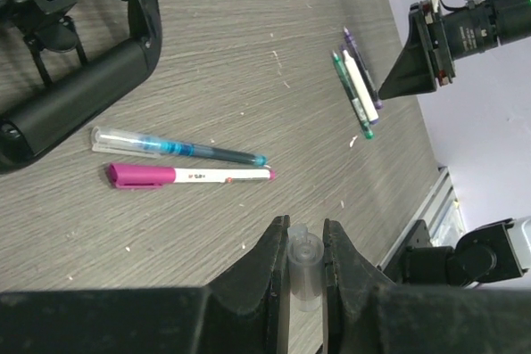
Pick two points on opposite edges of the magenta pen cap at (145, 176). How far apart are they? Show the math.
Real size ≈ 4.0 cm
Edge pixels: (108, 176), (175, 176)
Size in pixels = 175 - 108 = 67 px
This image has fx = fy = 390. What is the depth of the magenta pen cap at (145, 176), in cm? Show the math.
Distance = focal length · real size / size in pixels = 390 · 4.0 / 67 = 23.3 cm
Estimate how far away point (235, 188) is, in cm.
31.0
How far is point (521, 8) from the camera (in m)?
0.416
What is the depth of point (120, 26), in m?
0.252
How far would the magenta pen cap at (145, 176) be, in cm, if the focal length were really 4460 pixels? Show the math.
Distance = focal length · real size / size in pixels = 4460 · 4.0 / 67 = 266.3 cm
